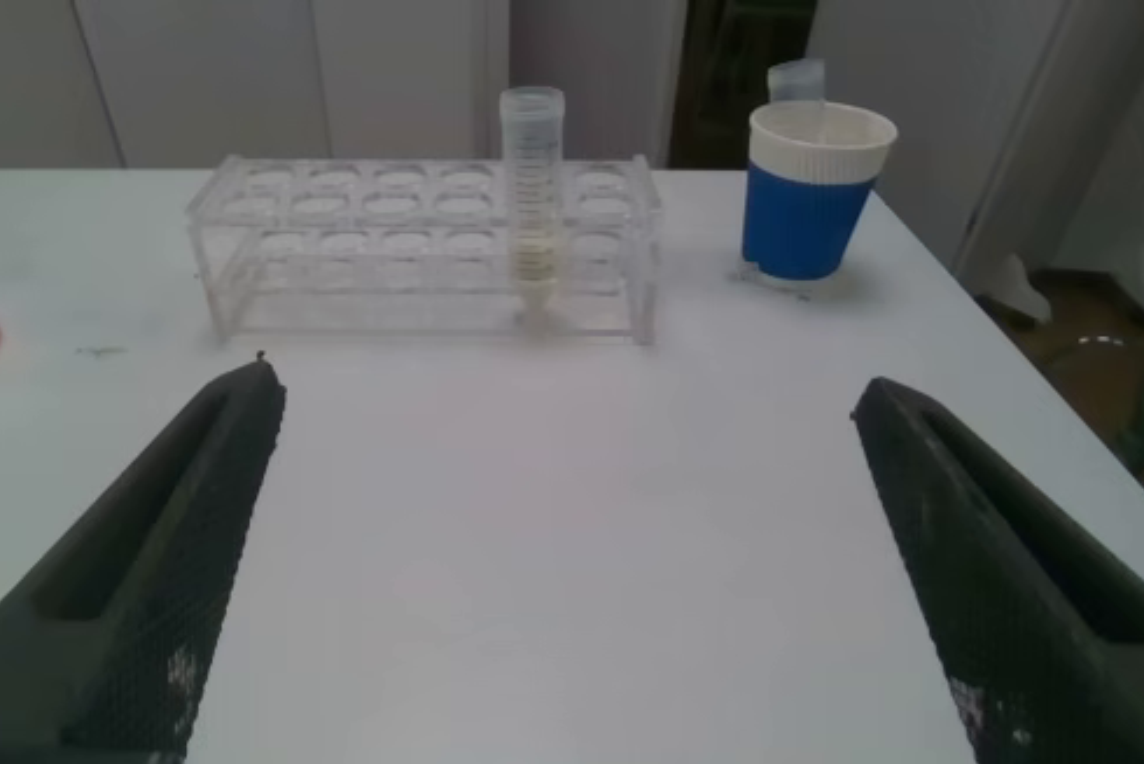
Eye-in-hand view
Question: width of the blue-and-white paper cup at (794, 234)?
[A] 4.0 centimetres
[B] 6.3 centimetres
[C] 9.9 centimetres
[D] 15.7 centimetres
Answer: B

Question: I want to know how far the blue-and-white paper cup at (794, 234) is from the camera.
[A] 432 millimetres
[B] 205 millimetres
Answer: A

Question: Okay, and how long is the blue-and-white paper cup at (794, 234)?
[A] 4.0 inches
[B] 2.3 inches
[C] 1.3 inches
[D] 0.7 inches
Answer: A

